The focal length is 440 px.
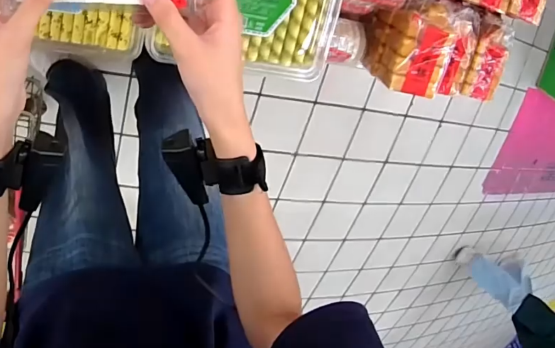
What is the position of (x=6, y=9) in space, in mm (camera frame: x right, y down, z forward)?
(-202, -121, 266)

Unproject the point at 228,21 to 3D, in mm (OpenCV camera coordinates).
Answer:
(-36, -118, 324)

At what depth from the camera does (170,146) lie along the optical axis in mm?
392

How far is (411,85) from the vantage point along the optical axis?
29.49 inches

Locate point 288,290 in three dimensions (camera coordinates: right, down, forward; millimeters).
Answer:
(16, 117, 432)

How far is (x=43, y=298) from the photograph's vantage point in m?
0.491

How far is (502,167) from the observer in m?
2.062

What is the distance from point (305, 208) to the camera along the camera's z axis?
5.731 feet

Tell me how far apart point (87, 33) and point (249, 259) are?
0.349m

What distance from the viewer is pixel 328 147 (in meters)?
1.610

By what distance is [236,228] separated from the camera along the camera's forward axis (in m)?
0.413

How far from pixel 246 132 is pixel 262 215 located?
0.085m

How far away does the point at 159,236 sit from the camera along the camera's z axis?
636 millimetres

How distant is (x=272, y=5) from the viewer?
1.628 ft
